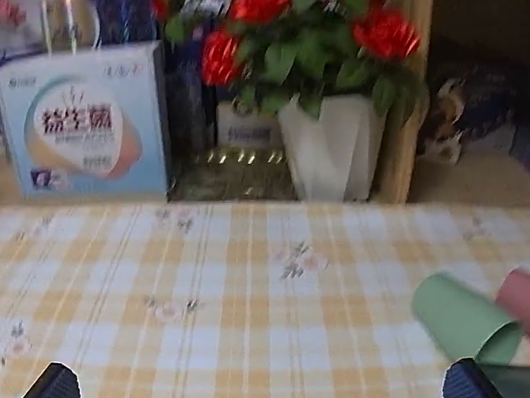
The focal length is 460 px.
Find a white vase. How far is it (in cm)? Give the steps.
Location: (332, 153)
Endpoints: (285, 154), (379, 145)
Size in the image = sqrt((379 - 285)^2 + (154 - 145)^2) = 94 px
Real size ≈ 13.8 cm
Distance = focal length * real size / size in the image = 460 * 13.8 / 94 = 67.5 cm
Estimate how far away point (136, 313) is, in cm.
46.6
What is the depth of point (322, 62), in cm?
46.2
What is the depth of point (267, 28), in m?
0.466
